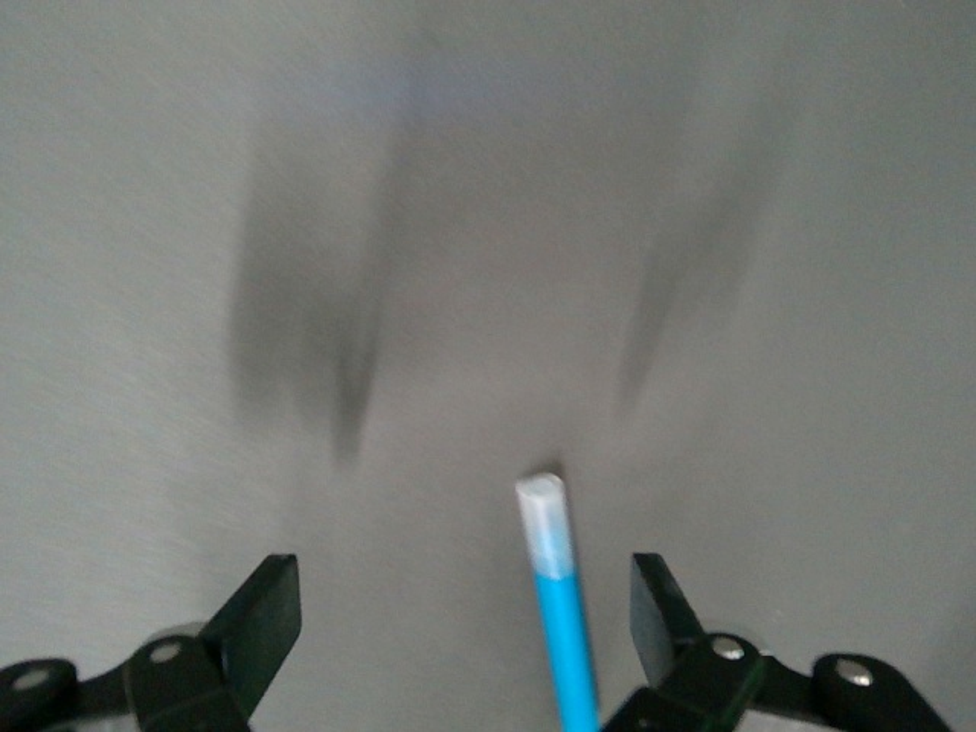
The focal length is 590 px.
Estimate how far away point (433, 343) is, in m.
0.180
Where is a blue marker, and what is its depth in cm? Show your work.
Pixel: (540, 491)
Edge pixels: (540, 608), (579, 600)
Size in the image = sqrt((579 - 540)^2 + (608 - 600)^2) = 40 px
Real size: about 1.4 cm
Distance = focal length * real size / size in the image = 590 * 1.4 / 40 = 20.6 cm
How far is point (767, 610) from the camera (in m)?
0.257
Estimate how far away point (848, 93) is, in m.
0.192
